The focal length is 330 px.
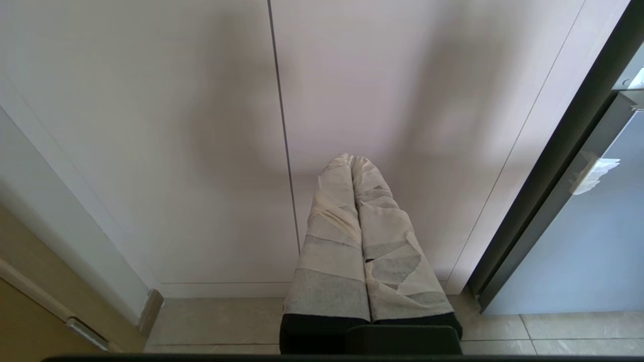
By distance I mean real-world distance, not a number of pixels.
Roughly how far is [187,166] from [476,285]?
0.913m

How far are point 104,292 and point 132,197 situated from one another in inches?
10.92

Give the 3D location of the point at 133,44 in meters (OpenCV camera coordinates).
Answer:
(-0.280, -0.210, 0.488)

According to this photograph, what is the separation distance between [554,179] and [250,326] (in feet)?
3.026

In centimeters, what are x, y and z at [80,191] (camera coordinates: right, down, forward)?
(-51.2, 1.5, 69.5)

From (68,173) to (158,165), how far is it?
0.598 feet

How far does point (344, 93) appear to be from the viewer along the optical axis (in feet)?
1.831

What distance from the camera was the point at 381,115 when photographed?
23.30 inches

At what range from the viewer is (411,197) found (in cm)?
75.0

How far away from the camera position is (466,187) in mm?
732

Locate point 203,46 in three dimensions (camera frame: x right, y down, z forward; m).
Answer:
(-0.178, -0.209, 0.495)

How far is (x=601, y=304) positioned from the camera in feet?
3.278

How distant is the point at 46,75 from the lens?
0.513 metres

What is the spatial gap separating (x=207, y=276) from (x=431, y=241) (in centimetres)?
65.8

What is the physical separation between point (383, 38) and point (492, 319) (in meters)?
0.949

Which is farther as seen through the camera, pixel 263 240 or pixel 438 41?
pixel 263 240

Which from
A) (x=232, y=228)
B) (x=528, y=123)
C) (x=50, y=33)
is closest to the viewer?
(x=50, y=33)

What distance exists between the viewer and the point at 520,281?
0.877 meters

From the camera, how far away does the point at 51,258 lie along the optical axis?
0.635m

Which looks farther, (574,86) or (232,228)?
(232,228)

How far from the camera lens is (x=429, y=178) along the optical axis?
70.9 cm

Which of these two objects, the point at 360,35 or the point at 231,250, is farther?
the point at 231,250

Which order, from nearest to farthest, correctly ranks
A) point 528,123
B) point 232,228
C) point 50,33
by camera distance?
point 50,33
point 528,123
point 232,228
